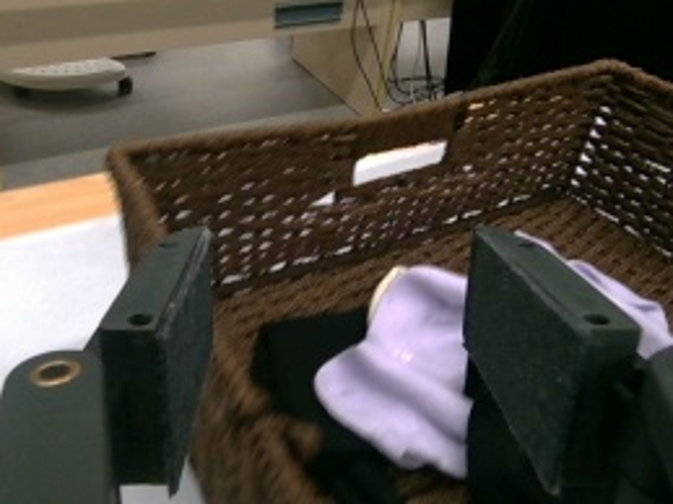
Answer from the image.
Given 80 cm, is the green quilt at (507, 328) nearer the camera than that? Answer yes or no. No green quilt in view, so I can't say.
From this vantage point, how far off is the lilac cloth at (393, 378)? 30.0 cm or so.
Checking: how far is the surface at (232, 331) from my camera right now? Estimated at 34.3 cm.
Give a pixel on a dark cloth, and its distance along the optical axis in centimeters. (302, 357), 31.8 cm
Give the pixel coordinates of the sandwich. I don't see a sandwich.
